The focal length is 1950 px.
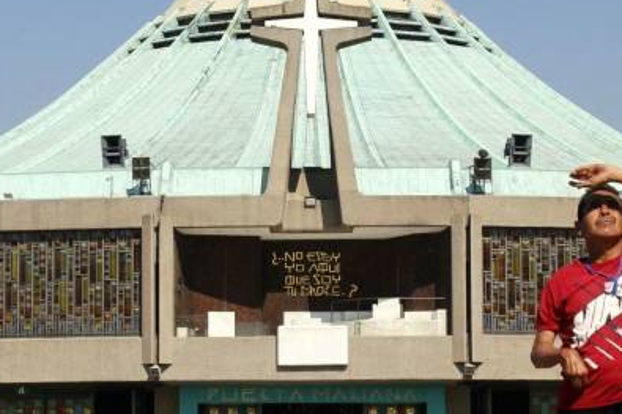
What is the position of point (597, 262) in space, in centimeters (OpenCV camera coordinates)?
(171, 33, 1162)

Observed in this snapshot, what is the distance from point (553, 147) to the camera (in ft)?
230

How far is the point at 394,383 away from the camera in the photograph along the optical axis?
60.0 meters

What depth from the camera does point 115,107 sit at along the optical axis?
76.1 m

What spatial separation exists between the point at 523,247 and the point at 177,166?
1325 cm

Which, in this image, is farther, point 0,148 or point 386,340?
point 0,148

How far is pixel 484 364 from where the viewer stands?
5876 cm

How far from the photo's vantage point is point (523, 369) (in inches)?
2306

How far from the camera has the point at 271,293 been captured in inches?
2513

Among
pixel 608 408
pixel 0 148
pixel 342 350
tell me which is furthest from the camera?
pixel 0 148

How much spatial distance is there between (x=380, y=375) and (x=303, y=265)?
6.47 m

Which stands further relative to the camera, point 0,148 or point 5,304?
point 0,148

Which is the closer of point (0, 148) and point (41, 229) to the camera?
point (41, 229)

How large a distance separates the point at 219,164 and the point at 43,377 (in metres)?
11.1

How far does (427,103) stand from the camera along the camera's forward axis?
2904 inches

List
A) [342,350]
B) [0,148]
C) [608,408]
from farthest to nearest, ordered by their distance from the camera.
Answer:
[0,148] > [342,350] > [608,408]

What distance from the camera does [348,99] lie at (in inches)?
2917

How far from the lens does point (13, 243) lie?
60.3m

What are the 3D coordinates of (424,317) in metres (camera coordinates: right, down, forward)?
(3.48, 3.39, 59.90)

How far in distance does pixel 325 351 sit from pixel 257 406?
3.72 meters

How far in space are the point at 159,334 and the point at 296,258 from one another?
699cm

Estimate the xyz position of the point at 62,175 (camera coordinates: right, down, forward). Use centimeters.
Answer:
(-806, -102, 6326)

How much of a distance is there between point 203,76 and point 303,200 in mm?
16616
